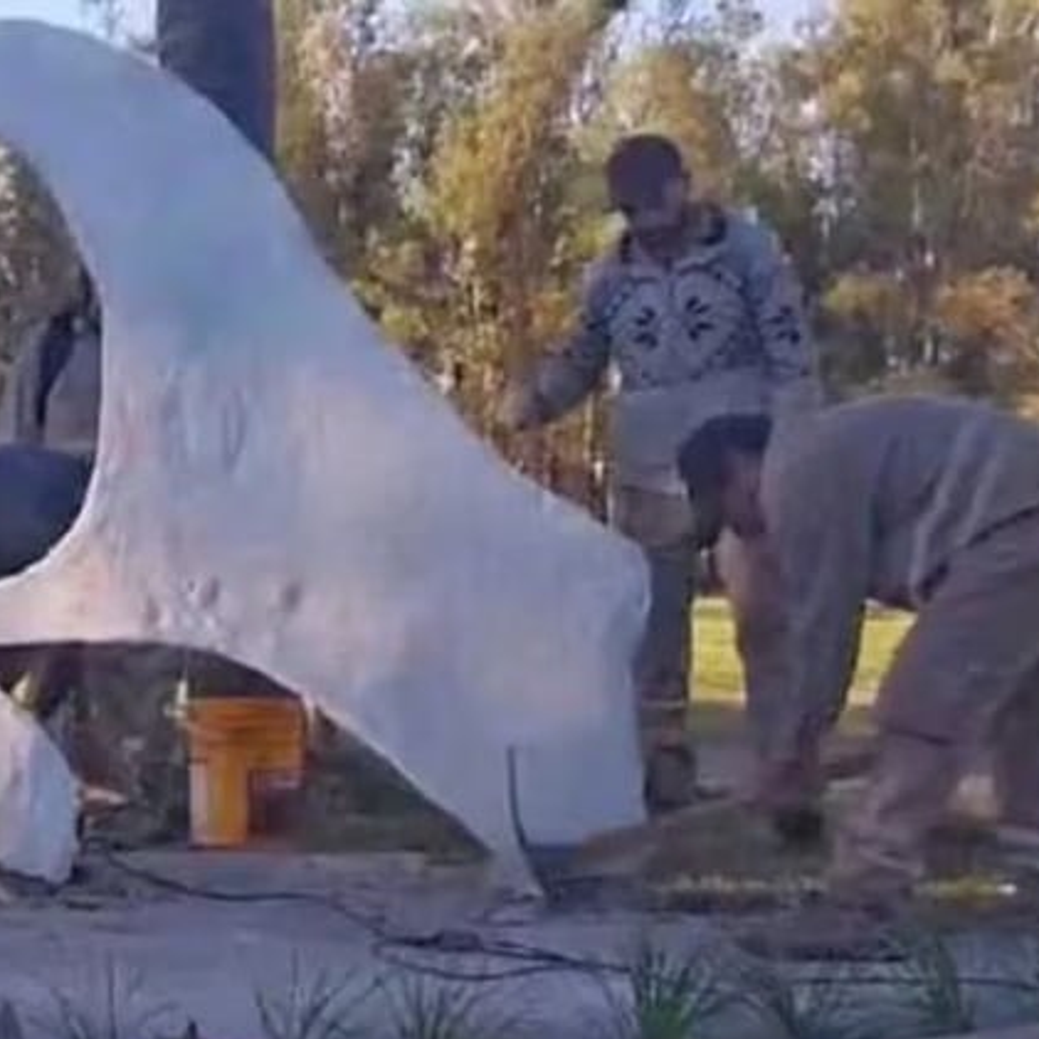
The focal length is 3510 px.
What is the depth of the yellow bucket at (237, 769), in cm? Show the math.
Edges: (236, 696), (236, 847)
Actual size ≈ 35.3 cm
Size in pixels = 847 - 696 = 151 px
Distance from the camera = focal length * actual size / size in pixels = 3510 * 35.3 / 151 = 820.5 cm
